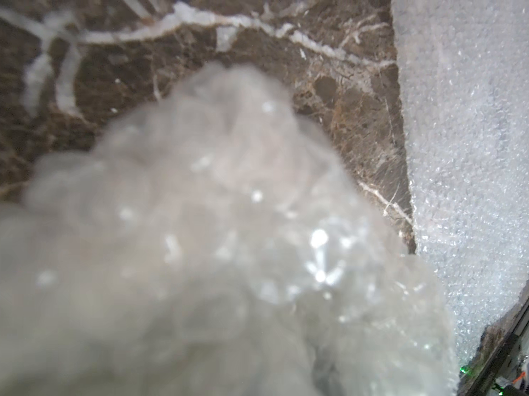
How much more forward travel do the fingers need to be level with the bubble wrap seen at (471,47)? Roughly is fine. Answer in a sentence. In the gripper's forward direction, the gap from the tips to the bubble wrap seen at (471,47) measures 18 cm.
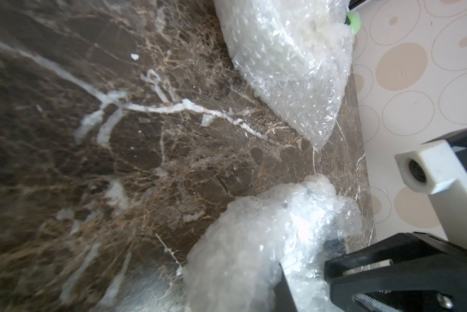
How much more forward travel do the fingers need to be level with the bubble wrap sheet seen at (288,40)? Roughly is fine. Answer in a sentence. In the gripper's forward direction, the gap from the tips to the bubble wrap sheet seen at (288,40) measures 8 cm.
